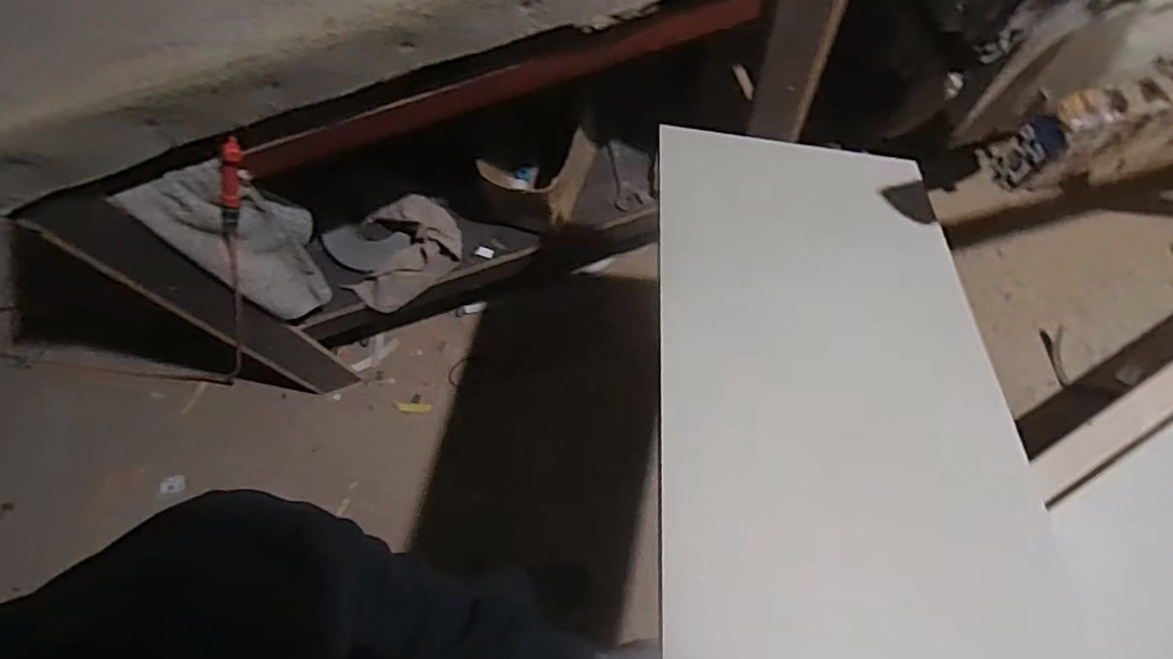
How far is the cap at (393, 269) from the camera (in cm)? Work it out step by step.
Edges: (349, 288), (456, 218)
Real size ≈ 26.8 cm
Size in pixels = √((456 - 349)² + (288 - 218)²) = 128 px
Focal length ≈ 620 px
Distance = focal length × real size / size in pixels = 620 × 26.8 / 128 = 129.8 cm
